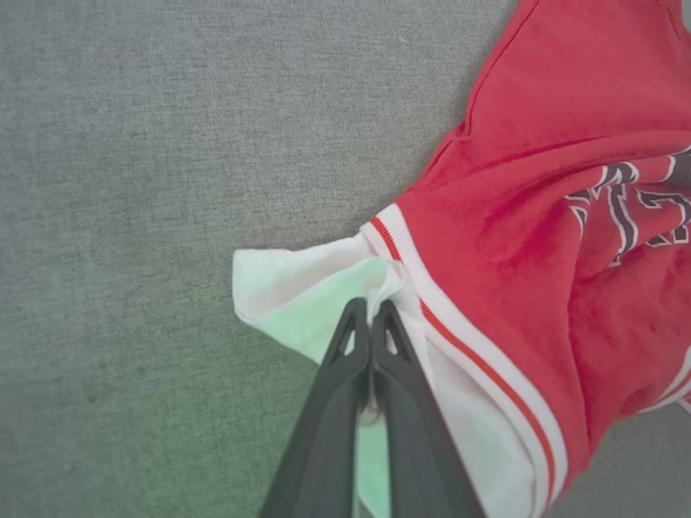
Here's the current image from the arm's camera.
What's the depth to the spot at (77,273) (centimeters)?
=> 12.3
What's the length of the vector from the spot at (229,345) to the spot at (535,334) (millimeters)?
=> 111
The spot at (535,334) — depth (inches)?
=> 4.9
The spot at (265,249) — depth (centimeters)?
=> 13.6
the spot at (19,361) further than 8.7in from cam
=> No
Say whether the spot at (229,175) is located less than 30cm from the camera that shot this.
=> Yes
